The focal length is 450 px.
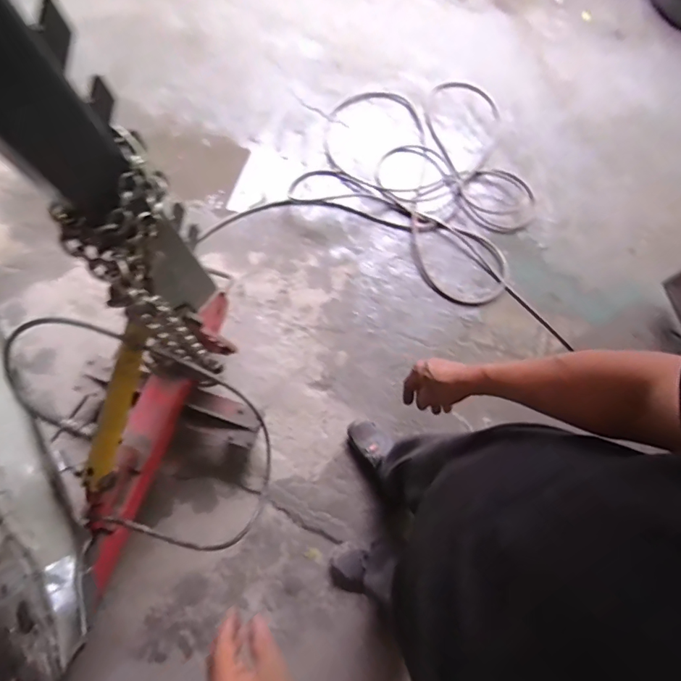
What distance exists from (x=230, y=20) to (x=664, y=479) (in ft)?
7.769

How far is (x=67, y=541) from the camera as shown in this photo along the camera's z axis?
104.6 cm

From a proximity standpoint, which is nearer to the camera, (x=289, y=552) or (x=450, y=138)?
(x=289, y=552)

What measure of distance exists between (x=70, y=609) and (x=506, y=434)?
0.931 metres

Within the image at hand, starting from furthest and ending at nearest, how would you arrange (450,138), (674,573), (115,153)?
(450,138) > (115,153) > (674,573)

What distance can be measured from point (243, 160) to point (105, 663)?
1663 millimetres

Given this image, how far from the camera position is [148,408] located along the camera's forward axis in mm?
1189

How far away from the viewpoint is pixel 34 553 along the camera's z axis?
99.7 centimetres

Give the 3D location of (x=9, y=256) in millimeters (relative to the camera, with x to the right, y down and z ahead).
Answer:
(-1146, -290, 1563)

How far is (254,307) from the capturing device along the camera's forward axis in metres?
1.534

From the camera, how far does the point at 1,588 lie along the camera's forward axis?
102.2 cm

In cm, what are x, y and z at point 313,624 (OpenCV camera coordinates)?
(-7.3, 76.4, 121.4)

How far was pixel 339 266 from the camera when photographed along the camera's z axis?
5.274 ft

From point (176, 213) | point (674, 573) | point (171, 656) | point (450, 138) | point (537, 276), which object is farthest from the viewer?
point (450, 138)

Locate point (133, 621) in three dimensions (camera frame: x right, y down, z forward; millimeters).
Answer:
(-554, 752, 1208)

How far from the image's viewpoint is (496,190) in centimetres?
170.1

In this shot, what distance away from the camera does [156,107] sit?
5.936 ft

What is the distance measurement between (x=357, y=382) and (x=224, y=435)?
1.479 ft

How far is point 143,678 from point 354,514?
679 mm

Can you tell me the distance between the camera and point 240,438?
1306mm

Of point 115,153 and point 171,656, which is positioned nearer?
point 115,153

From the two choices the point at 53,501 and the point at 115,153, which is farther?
the point at 53,501

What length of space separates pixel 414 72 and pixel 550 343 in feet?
4.044
